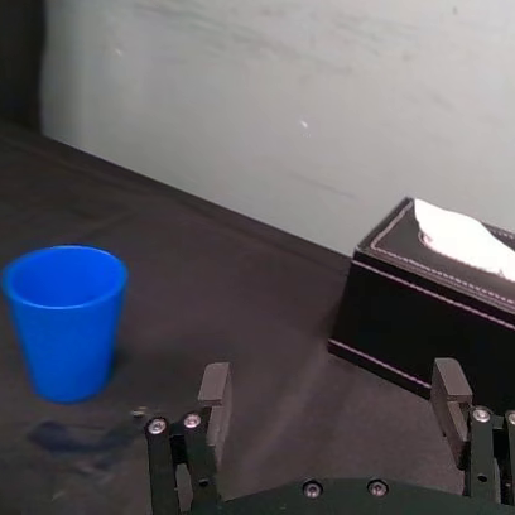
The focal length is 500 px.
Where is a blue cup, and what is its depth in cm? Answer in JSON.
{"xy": [66, 318], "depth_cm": 26.3}
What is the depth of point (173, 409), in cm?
31.4
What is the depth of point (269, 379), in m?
0.352
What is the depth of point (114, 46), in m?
0.906
